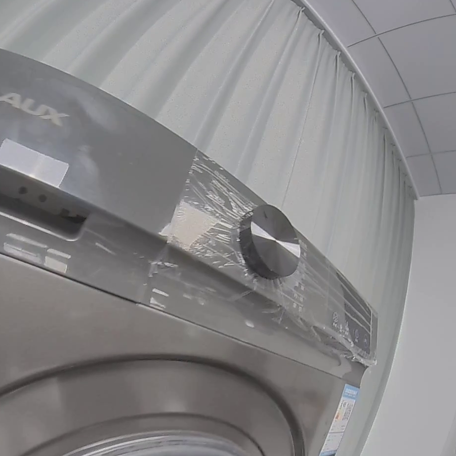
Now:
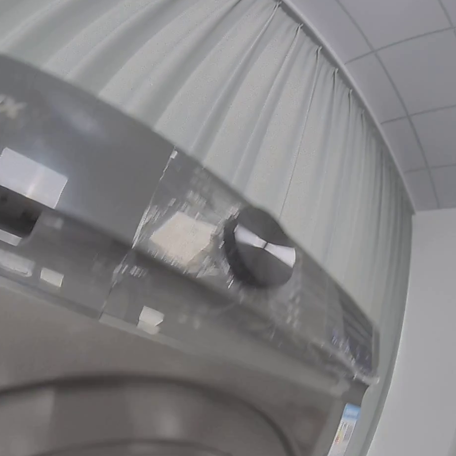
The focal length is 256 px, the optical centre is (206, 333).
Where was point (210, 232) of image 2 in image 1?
[229, 228]
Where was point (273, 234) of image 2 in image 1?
[283, 229]
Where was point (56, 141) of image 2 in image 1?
[90, 145]
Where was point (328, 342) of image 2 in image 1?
[329, 325]
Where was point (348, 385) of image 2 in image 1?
[349, 366]
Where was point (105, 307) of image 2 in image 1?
[140, 297]
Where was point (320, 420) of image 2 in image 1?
[321, 403]
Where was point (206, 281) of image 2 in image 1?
[226, 271]
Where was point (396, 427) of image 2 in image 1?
[396, 411]
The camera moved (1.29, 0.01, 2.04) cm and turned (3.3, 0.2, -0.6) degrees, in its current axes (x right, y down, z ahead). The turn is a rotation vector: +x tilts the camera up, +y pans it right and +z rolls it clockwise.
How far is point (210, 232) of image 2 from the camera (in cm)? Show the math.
Same point in image 1: (229, 228)
Lens distortion: too large to triangulate
Depth ≈ 15.8 cm
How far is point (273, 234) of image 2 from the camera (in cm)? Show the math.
Same point in image 1: (283, 229)
Lens distortion: too large to triangulate
Depth ≈ 17.8 cm
